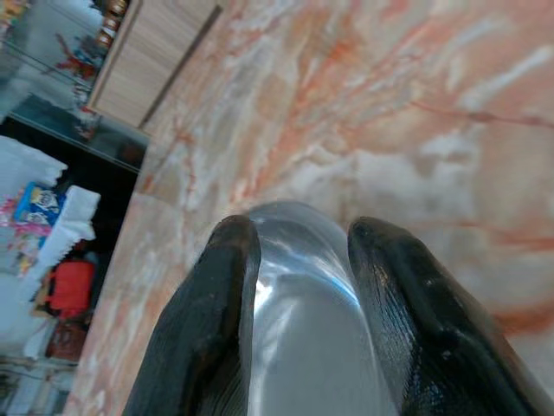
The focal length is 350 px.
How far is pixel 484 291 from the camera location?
0.123 meters

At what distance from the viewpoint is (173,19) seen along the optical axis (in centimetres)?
94.7

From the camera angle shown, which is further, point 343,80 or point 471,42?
point 343,80

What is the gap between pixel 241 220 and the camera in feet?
0.320

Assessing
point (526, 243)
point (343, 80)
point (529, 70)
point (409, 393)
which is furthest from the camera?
point (343, 80)

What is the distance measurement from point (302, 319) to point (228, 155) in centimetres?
26.1

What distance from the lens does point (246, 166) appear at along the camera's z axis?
0.346 metres

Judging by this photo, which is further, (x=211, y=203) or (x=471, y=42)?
(x=211, y=203)

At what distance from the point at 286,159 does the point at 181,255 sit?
19.2 cm

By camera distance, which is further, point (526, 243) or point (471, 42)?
point (471, 42)

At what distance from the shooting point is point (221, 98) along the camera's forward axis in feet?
1.753

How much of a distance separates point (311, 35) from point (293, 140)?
5.10 inches

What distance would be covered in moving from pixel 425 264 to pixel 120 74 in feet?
4.139

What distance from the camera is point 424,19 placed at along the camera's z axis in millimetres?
212

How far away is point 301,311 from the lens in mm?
186

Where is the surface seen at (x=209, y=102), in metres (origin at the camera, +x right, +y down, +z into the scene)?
(-0.110, -0.167, 0.575)

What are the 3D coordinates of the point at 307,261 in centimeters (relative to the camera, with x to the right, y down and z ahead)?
(1.7, 3.2, 19.6)

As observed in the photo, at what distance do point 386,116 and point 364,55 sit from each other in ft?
0.237

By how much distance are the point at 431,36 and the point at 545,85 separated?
0.275 feet

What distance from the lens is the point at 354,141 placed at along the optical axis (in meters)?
0.219

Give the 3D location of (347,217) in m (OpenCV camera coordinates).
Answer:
(0.039, 0.008, 0.193)

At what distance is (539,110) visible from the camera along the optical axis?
133mm

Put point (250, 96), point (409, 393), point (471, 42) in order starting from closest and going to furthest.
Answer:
point (409, 393) < point (471, 42) < point (250, 96)
